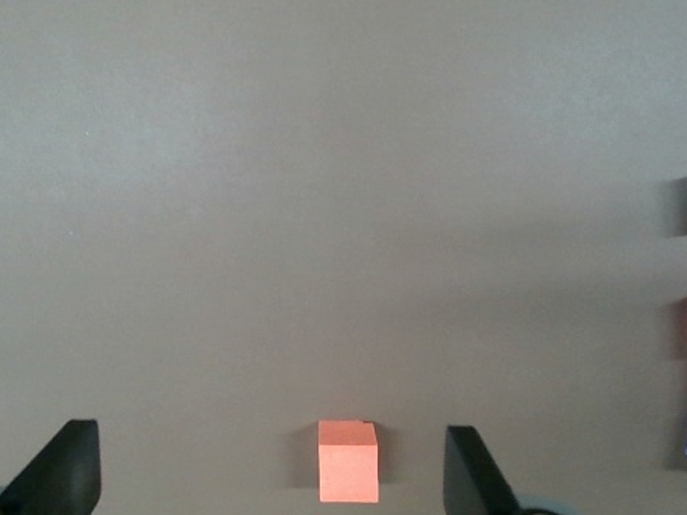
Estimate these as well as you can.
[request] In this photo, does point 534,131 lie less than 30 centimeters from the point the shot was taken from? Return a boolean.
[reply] False
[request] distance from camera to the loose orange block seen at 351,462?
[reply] 60.4 centimeters.
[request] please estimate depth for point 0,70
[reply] 58.3 centimeters.
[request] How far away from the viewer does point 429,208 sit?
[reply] 62.7 centimeters.
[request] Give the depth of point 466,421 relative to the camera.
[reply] 66.4 centimeters.
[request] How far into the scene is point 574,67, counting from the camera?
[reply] 61.3 centimeters.
